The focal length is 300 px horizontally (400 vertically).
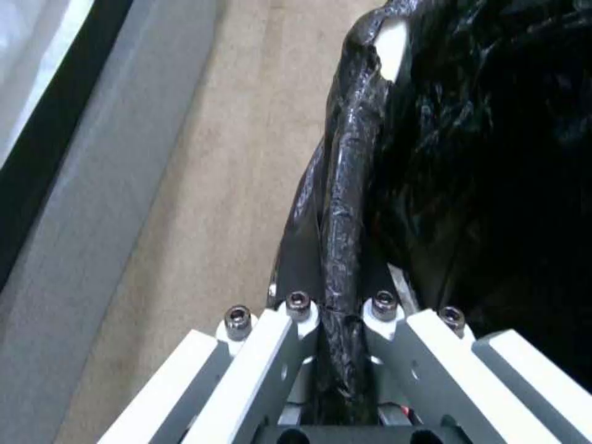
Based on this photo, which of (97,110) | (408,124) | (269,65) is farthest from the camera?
(269,65)

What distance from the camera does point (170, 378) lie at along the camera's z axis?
0.251 ft

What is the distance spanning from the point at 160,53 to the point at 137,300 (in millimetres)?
313

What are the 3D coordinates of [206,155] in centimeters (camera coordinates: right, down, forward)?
(-17.9, -10.1, 58.8)

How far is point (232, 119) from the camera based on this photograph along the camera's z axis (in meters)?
0.617

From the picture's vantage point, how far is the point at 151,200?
21.57 inches

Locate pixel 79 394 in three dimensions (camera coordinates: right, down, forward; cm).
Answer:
(-32.0, 18.6, 43.7)

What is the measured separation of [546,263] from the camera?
19.5 cm

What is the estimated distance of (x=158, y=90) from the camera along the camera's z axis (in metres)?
0.520

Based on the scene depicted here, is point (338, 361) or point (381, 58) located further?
point (381, 58)

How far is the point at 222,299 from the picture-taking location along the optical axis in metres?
0.473

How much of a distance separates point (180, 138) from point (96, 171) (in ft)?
0.720

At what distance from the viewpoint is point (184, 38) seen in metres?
0.590

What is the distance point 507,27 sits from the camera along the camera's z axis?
0.490ft

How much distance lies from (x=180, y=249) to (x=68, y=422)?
0.236m

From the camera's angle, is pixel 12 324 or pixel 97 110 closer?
pixel 12 324

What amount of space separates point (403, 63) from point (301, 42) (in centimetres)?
62.0

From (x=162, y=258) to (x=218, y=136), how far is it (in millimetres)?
210

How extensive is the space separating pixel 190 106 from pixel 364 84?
59.7 cm

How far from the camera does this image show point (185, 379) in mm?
76

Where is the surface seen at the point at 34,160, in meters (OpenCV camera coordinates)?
(-0.272, -0.050, 0.309)

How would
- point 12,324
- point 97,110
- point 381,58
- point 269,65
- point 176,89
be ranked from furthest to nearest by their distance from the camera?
point 269,65
point 176,89
point 97,110
point 12,324
point 381,58

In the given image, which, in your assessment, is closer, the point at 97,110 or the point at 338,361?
the point at 338,361
